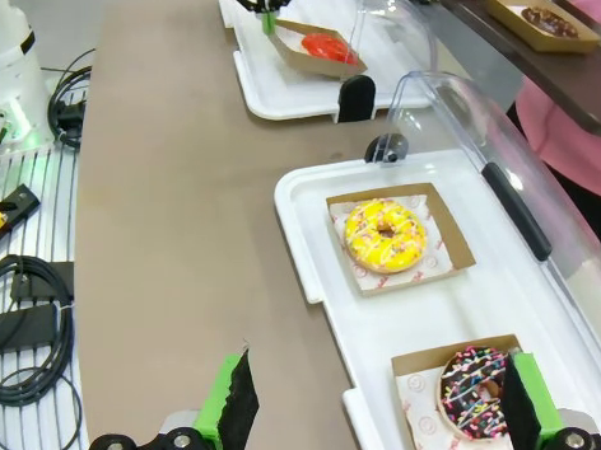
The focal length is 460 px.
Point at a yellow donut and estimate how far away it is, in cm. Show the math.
Position in the image: (386, 239)
Opposite edges: (344, 236), (425, 236)
Span in the image = 425 - 344 = 81 px
Real span: about 9.4 cm
Distance from the camera = focal length * real span / span in the image = 460 * 9.4 / 81 = 53.4 cm
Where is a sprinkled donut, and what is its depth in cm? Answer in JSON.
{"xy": [471, 384], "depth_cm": 41.5}
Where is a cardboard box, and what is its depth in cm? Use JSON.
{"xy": [296, 57], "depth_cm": 66.7}
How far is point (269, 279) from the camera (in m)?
0.495
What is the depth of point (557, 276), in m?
0.537
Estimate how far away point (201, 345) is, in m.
0.436
